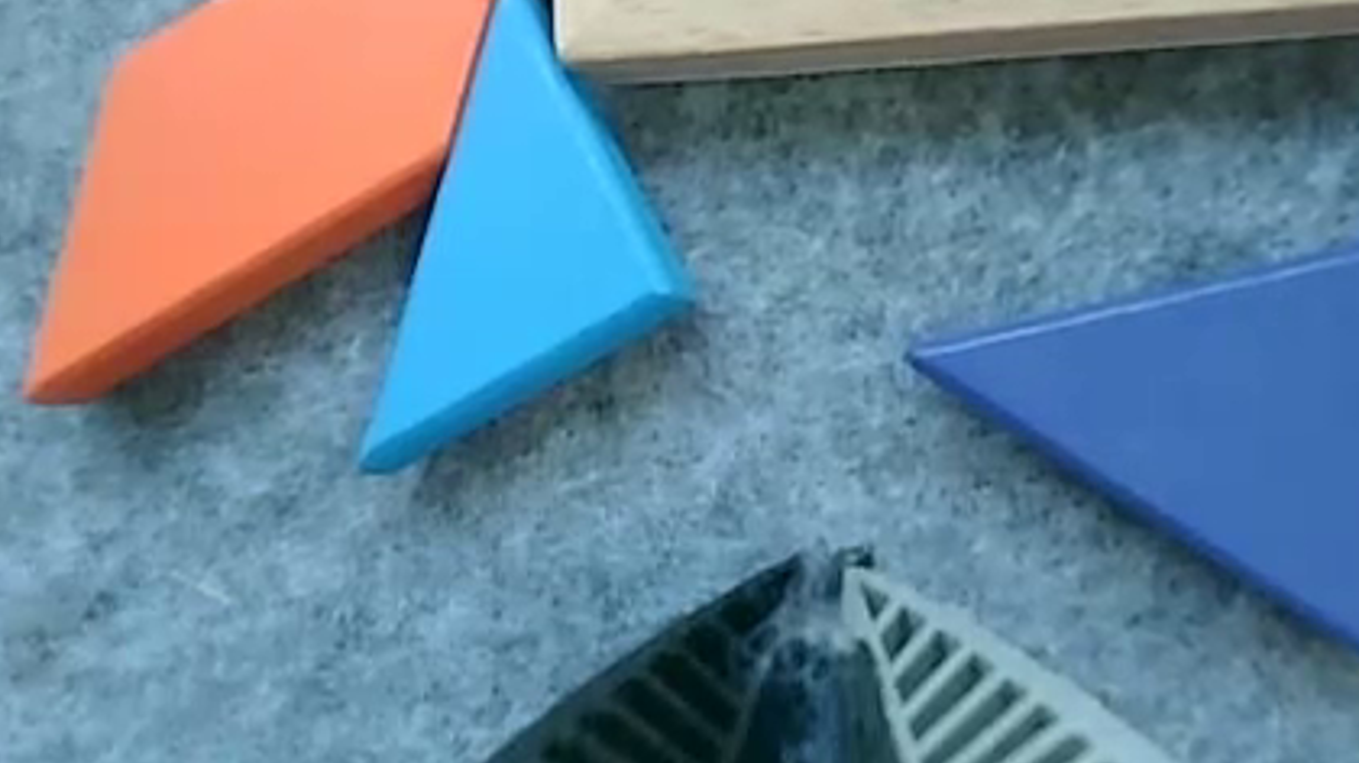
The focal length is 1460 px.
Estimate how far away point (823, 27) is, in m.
0.13
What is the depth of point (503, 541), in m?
0.14
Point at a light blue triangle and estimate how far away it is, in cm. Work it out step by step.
Location: (548, 266)
Edge pixels: (432, 221), (689, 298)
Span in the image = √((689 - 432)² + (298 - 221)²) = 268 px
Actual span ≈ 2.5 cm
Depth = focal length × actual span / span in the image = 1460 × 2.5 / 268 = 13.6 cm
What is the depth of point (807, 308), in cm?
13.7
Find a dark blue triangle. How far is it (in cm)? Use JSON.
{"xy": [1325, 418], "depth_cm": 11.9}
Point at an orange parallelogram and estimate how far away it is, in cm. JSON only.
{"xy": [283, 121], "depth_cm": 13.7}
